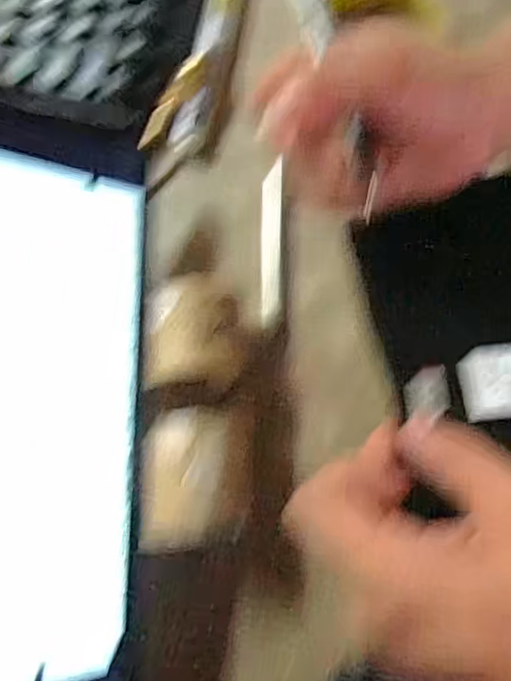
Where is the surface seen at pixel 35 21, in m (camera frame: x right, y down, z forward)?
(-0.121, -0.179, 0.321)

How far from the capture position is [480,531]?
0.634 ft

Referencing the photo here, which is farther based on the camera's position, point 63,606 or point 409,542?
point 63,606

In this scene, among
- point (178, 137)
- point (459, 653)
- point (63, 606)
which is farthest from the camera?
point (178, 137)

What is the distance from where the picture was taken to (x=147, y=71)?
12.54 inches

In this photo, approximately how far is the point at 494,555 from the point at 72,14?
0.335 meters

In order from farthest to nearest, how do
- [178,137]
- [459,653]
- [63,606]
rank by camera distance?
[178,137], [63,606], [459,653]

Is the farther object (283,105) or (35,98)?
(35,98)

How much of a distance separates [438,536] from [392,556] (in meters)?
0.016

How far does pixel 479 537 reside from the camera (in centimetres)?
19.2

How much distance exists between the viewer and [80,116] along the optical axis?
31.8 cm

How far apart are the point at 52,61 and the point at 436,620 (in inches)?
12.48

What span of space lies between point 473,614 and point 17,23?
35.3 cm

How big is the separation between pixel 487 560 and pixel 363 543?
39 millimetres

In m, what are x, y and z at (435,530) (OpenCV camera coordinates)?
(0.060, 0.060, 0.197)

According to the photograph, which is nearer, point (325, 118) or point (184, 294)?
point (325, 118)

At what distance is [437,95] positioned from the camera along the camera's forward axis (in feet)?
0.701

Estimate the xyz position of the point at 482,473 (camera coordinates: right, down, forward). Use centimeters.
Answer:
(8.0, 4.5, 20.6)

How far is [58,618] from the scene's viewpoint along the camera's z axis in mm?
243

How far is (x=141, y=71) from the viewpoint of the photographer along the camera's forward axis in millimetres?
318

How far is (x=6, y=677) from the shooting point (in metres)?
0.223

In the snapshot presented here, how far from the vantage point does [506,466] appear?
20.2 centimetres

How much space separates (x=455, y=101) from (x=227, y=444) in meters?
0.166
